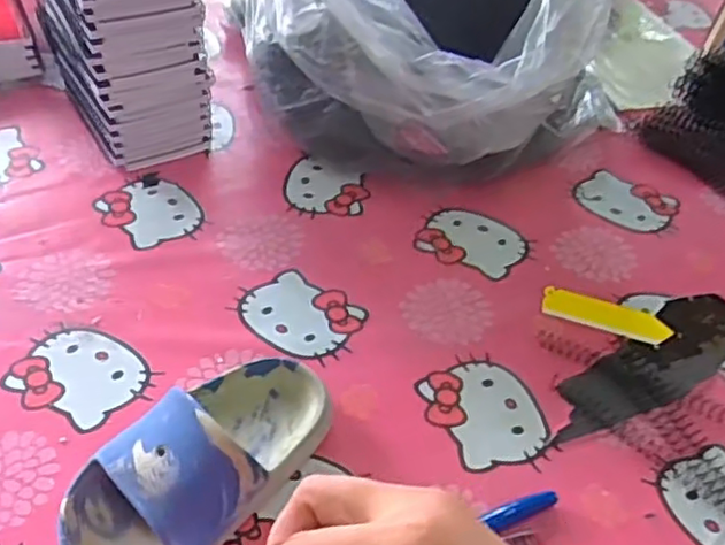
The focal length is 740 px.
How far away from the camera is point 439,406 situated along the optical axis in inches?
19.29

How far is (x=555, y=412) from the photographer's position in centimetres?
49.7

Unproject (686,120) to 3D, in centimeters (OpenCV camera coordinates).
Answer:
(31.6, -14.9, 77.5)

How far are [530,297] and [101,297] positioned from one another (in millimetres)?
318

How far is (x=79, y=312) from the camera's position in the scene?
0.503 meters

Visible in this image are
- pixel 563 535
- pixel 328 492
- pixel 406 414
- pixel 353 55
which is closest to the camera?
pixel 328 492

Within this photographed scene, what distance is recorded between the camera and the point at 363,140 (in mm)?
623

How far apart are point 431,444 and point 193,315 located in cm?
18.6

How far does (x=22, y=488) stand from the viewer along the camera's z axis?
405mm

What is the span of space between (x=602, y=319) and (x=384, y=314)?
16.4cm

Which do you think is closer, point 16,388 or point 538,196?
point 16,388

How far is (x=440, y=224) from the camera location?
61.9 cm

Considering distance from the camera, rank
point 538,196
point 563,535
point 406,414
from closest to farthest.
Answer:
point 563,535, point 406,414, point 538,196

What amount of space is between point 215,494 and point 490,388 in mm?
209

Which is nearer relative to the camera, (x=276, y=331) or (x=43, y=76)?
(x=276, y=331)

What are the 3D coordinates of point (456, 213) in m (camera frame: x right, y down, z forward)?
(0.076, -0.049, 0.633)

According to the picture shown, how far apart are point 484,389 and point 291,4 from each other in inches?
13.76

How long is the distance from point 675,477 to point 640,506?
0.111 feet

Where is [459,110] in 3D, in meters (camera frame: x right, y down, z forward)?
(0.069, -0.118, 0.559)

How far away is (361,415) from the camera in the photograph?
0.480 metres

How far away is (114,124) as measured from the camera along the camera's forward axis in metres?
0.589

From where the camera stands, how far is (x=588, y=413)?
19.59 inches

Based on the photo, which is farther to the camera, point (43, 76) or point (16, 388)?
point (43, 76)
